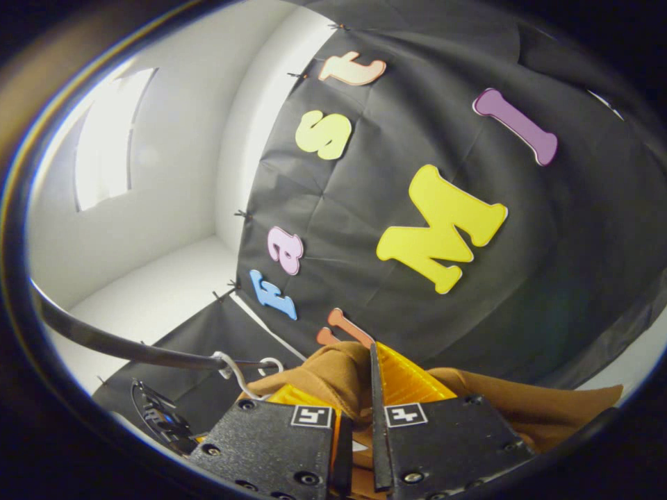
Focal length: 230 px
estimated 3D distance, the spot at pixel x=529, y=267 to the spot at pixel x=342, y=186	25.6 inches
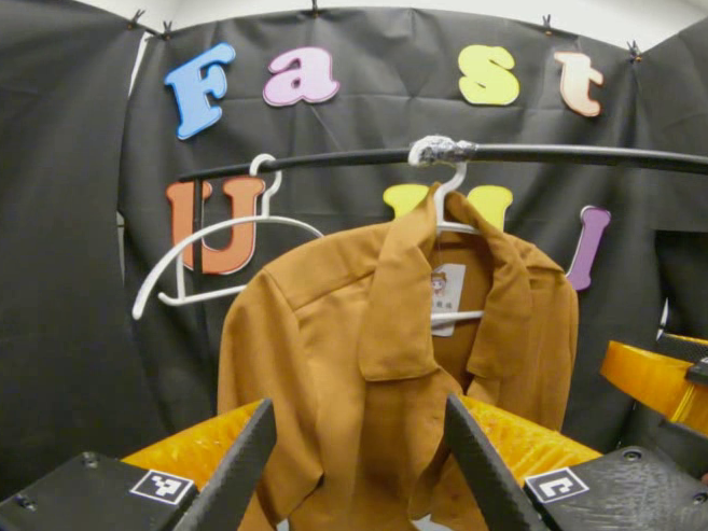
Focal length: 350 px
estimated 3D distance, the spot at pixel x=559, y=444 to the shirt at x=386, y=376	7.7 inches
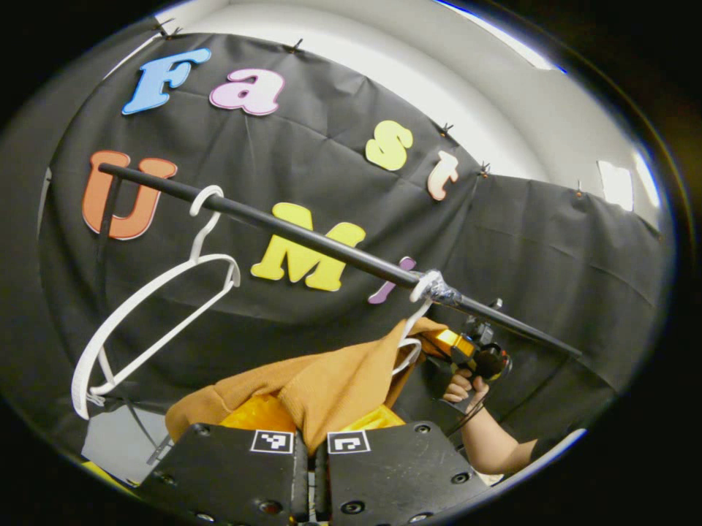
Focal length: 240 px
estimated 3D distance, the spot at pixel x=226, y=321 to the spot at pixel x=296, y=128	29.8 inches
